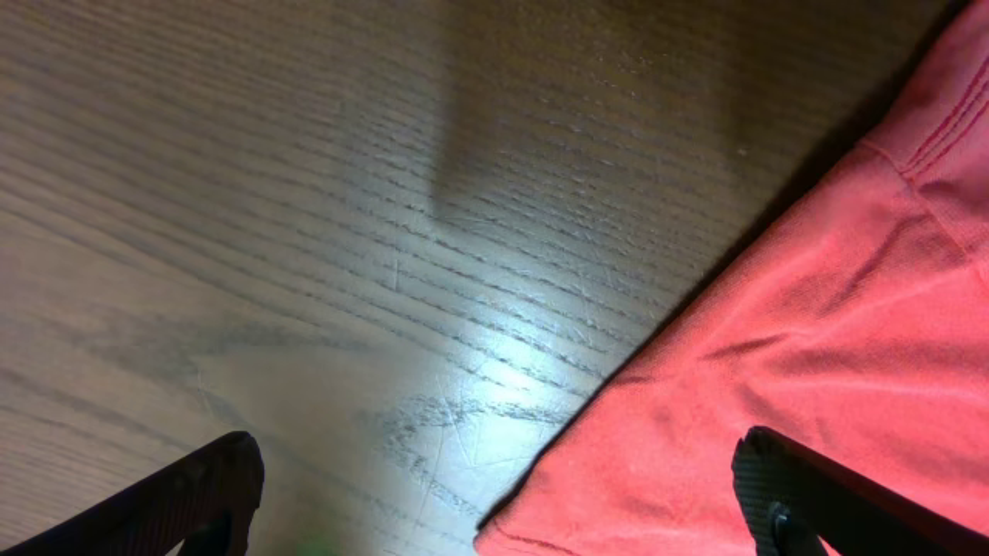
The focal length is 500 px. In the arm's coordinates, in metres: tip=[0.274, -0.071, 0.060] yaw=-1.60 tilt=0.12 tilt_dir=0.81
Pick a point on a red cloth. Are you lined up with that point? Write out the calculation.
Red cloth: at (825, 348)
Spot straight below the gripper: (515, 301)
Gap right in the picture ≈ 0.096 m
Gap up in the picture ≈ -0.009 m
Picture right, in the arm's axes = (cos(yaw), sin(yaw)) = (cos(-1.60), sin(-1.60)) = (-0.029, -1.000)
Picture up, in the arm's axes = (-sin(yaw), cos(yaw)) = (1.000, -0.029)
Move = gap right × picture right + gap up × picture up = 0.096 × (-0.029, -1.000) + (-0.009) × (1.000, -0.029) = (-0.012, -0.096) m
Goal = tip + move = (0.274, -0.071) + (-0.012, -0.096) = (0.262, -0.167) m
Length of the move = √((-0.012)² + (-0.096)²) = 0.097 m
Lined up (within 0.02 m)? 0.097 ≥ 0.02, so no
